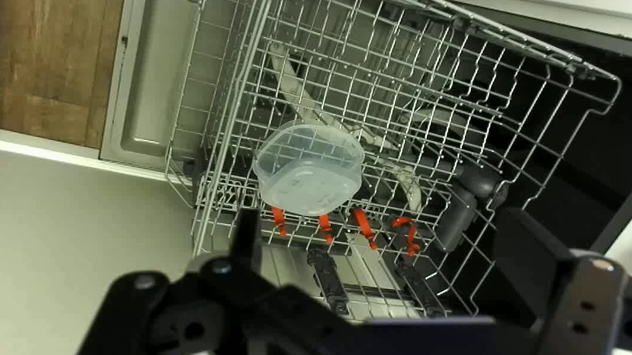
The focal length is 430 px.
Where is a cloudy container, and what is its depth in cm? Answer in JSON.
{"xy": [307, 168], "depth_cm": 62.5}
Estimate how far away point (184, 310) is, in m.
0.110
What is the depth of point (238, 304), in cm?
9.8
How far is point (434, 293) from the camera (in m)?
0.927
